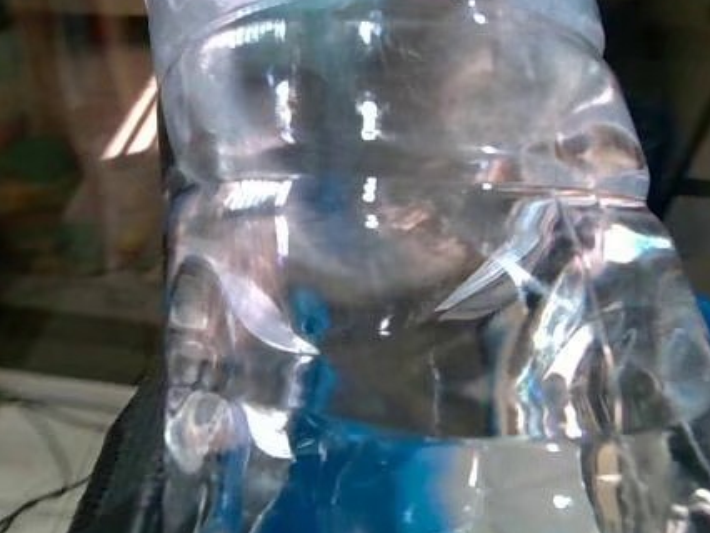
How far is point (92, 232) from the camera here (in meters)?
0.789

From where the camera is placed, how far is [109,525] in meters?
0.064

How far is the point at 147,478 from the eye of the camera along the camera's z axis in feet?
0.217

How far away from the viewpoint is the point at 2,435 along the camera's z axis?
35.81 inches

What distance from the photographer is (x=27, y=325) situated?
89.1 cm

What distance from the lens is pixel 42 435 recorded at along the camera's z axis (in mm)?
910

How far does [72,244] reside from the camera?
80.0 centimetres

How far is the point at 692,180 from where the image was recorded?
606 mm
